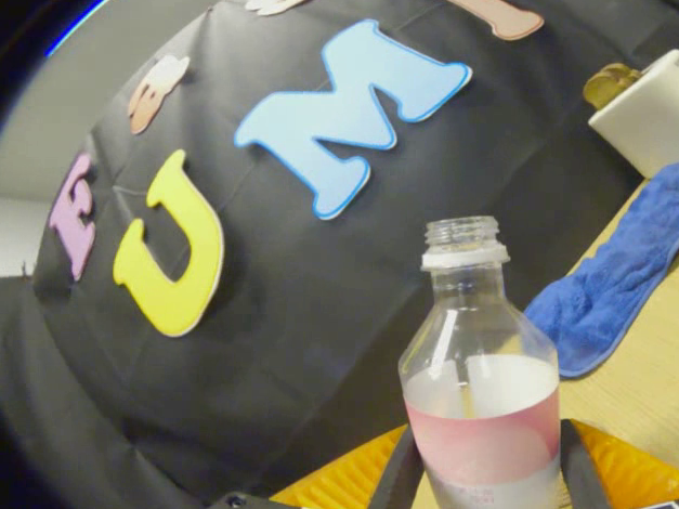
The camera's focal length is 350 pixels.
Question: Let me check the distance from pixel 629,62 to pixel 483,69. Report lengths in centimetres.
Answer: 24.7 cm

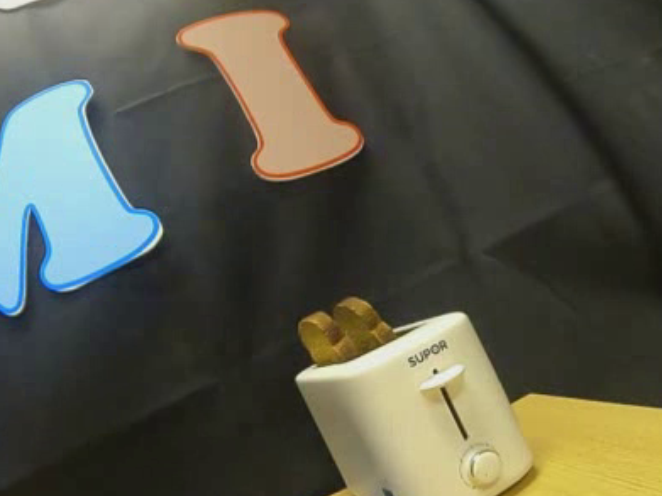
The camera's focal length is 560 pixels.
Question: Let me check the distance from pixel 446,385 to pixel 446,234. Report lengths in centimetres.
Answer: 40.4 cm

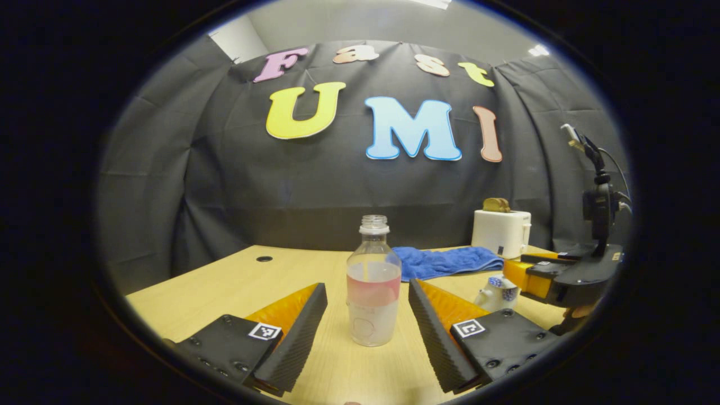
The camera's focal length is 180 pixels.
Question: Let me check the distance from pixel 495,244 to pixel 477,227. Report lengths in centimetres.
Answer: 11.6 cm

